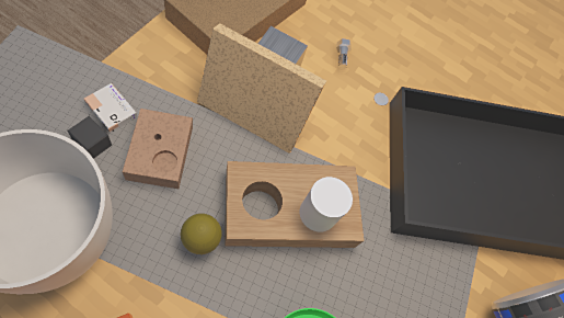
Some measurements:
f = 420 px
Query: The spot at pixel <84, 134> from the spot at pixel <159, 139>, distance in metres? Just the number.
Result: 0.079
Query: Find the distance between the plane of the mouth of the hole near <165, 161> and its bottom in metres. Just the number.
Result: 0.006
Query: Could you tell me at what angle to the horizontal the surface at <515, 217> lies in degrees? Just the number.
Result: 0
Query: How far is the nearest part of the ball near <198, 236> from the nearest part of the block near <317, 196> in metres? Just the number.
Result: 0.005
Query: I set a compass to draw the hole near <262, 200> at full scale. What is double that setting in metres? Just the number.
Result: 0.044
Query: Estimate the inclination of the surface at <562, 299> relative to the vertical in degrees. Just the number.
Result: 79
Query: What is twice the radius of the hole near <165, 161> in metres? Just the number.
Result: 0.027
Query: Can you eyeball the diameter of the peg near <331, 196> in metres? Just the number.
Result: 0.042
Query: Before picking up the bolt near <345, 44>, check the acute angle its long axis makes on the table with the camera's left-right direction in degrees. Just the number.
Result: 83
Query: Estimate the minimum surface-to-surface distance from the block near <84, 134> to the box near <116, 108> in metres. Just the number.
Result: 0.008
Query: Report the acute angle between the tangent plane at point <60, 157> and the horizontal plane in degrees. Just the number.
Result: 83
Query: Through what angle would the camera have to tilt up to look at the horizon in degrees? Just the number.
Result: 62
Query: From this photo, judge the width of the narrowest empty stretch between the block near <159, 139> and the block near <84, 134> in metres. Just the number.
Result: 0.025
